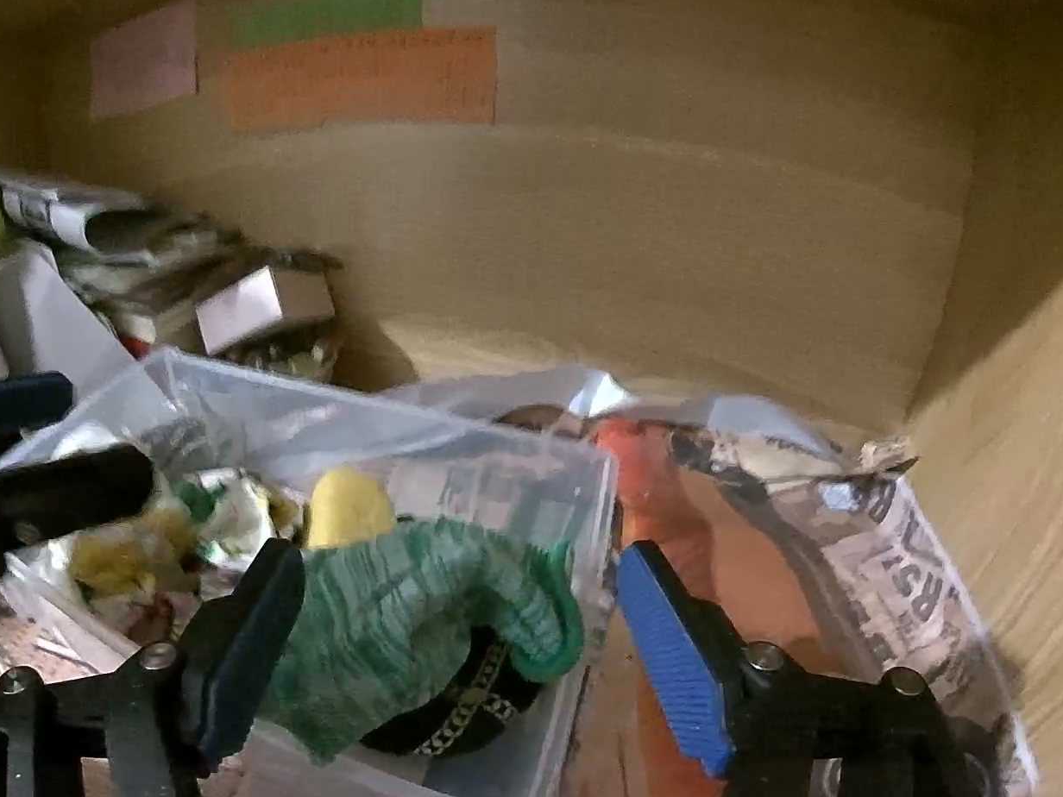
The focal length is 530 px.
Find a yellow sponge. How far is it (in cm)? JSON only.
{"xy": [350, 505], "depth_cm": 19.4}
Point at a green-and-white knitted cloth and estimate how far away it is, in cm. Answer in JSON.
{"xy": [388, 610], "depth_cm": 12.7}
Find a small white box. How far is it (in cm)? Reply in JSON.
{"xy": [273, 298], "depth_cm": 31.2}
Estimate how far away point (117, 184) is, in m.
0.379
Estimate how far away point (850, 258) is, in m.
0.250
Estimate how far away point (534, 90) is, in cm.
26.6
